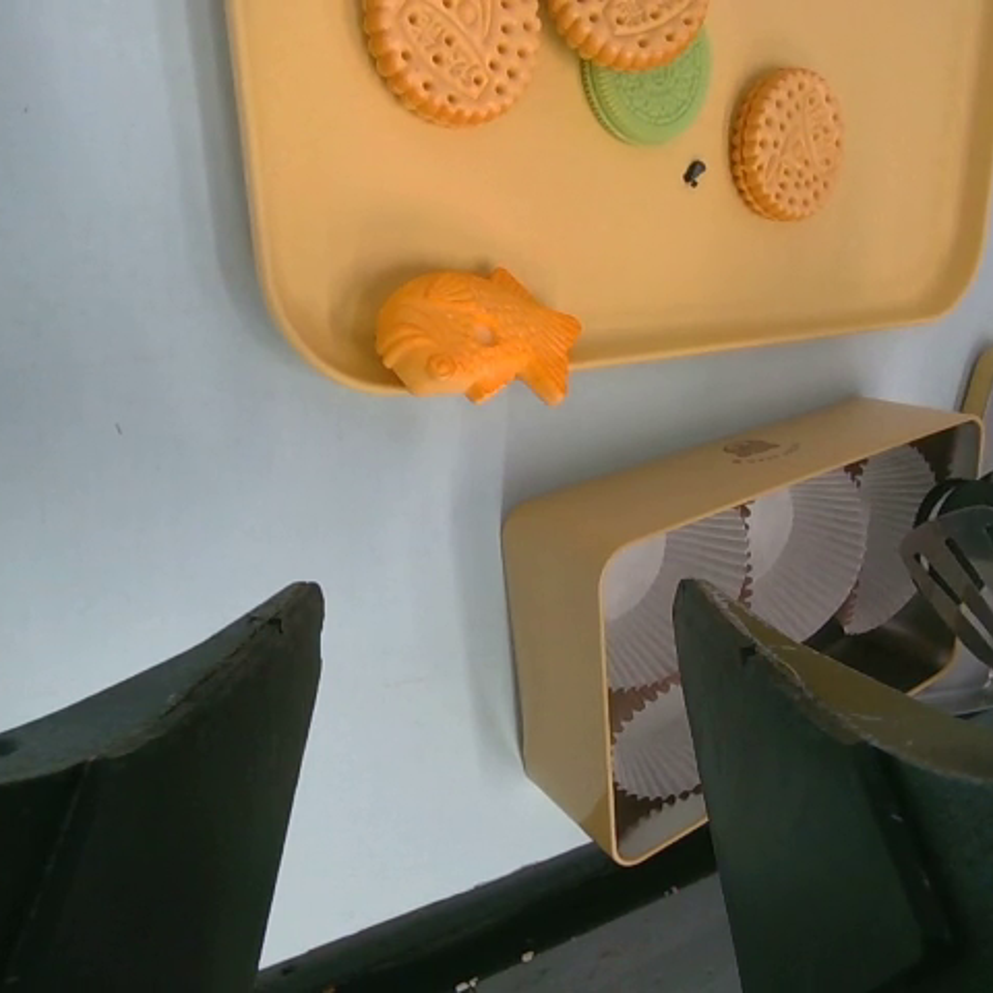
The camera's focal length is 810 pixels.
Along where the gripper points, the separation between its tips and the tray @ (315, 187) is 11 centimeters.
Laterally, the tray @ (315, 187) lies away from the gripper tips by 4 centimeters left.
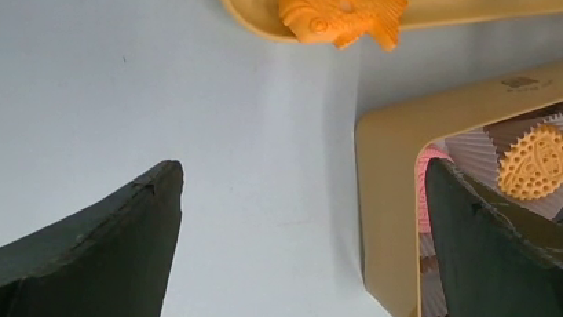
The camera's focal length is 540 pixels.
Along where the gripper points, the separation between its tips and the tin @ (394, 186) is 5 centimeters.
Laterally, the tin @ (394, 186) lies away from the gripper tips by 4 centimeters right.
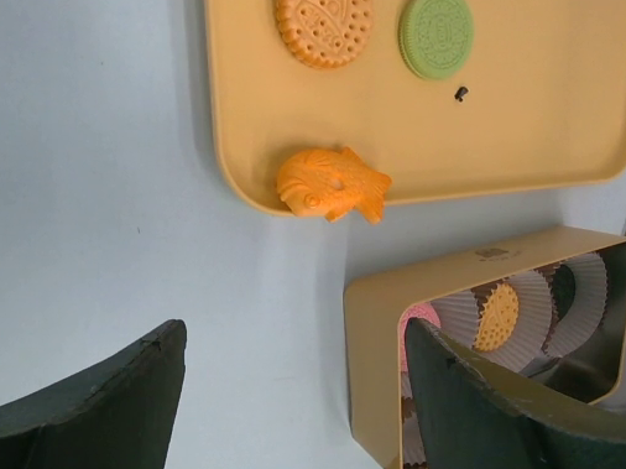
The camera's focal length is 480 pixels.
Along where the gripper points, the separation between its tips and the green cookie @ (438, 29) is 17 centimeters.
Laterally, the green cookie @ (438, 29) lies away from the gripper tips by 7 centimeters right.
